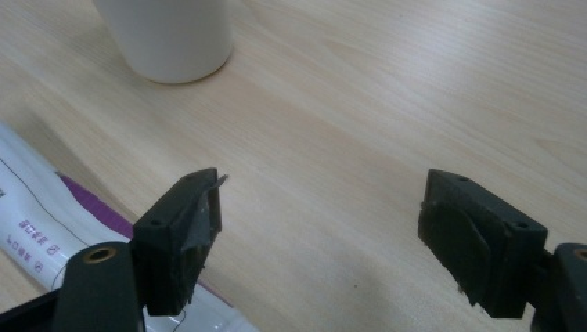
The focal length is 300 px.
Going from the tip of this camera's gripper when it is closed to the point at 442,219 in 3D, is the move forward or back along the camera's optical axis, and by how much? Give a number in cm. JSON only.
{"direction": "back", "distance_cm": 2.6}

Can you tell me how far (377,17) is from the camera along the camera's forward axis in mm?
235

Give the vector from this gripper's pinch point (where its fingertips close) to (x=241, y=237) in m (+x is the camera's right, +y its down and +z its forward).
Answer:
(-0.033, 0.027, 0.028)

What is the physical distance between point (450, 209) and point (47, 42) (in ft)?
0.891

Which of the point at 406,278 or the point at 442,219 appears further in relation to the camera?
the point at 406,278

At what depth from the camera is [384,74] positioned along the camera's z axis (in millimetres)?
201

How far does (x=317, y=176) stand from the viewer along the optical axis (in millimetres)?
158

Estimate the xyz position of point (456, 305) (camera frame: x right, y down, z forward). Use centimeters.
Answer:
(6.9, 5.9, 12.7)

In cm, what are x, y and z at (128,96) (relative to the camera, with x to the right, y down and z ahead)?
(-10.2, -4.3, 18.6)

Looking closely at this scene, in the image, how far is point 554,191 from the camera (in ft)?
0.516

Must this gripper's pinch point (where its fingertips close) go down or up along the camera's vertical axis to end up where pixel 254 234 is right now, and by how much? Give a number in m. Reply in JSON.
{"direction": "down", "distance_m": 0.026}

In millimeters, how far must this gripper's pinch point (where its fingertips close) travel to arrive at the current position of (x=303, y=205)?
40

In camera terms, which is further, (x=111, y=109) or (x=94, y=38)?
(x=94, y=38)

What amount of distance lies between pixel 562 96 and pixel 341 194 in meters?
0.167

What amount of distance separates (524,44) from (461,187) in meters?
0.212

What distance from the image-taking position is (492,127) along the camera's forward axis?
179 mm

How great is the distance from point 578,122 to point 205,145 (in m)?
0.224

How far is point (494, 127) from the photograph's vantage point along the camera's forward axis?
17.9 centimetres

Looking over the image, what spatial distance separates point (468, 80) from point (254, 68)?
0.144 m

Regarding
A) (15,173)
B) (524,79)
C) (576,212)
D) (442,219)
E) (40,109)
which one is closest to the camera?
(442,219)

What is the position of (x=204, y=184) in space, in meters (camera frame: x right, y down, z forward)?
(-0.025, 0.005, 0.085)

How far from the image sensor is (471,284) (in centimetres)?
7.4

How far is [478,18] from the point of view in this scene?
23.8cm

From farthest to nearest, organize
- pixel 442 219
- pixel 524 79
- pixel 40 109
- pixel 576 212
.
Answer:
1. pixel 524 79
2. pixel 40 109
3. pixel 576 212
4. pixel 442 219

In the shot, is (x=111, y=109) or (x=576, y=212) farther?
(x=111, y=109)

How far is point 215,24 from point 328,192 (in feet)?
0.379

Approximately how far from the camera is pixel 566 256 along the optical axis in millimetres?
60
